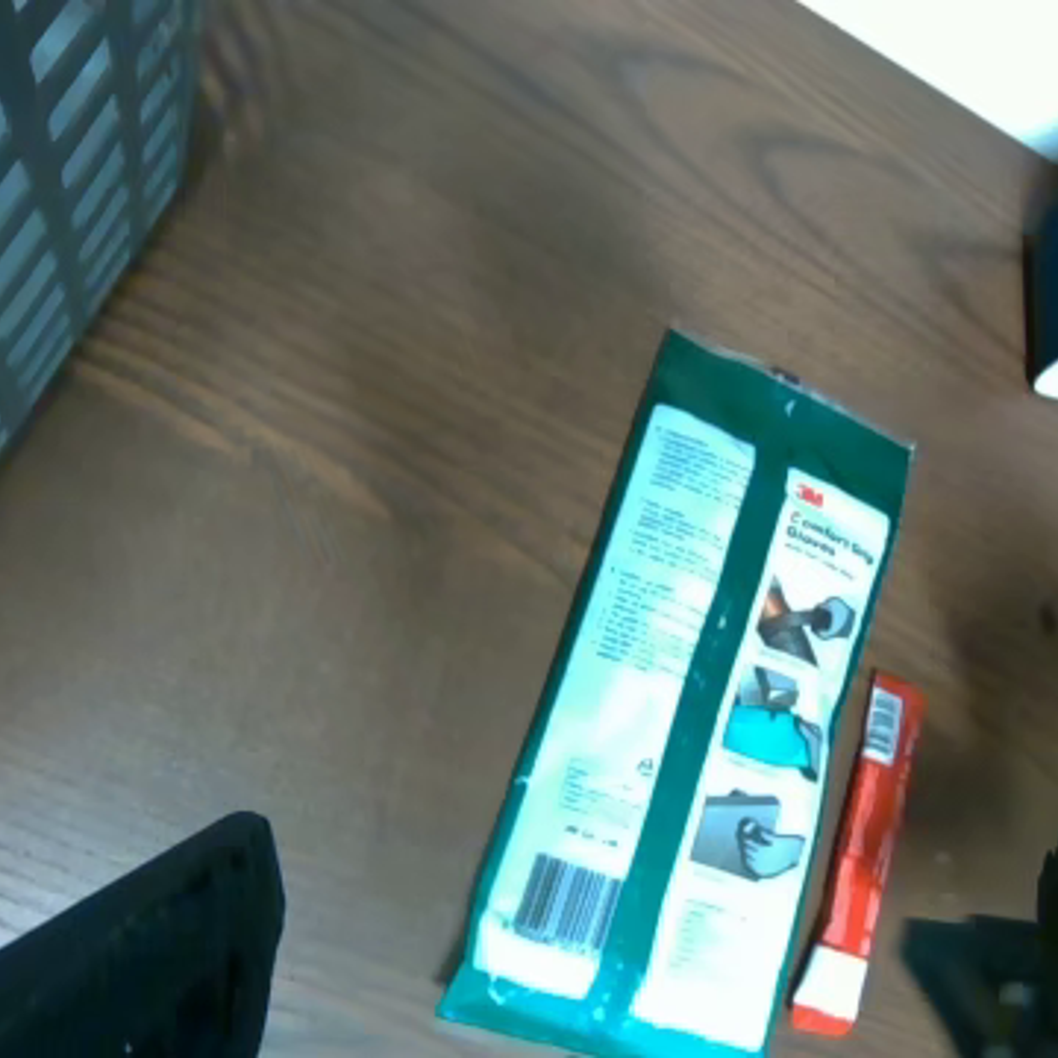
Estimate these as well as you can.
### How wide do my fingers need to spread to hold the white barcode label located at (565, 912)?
36 mm, roughly.

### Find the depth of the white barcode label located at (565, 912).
Roughly 365 mm.

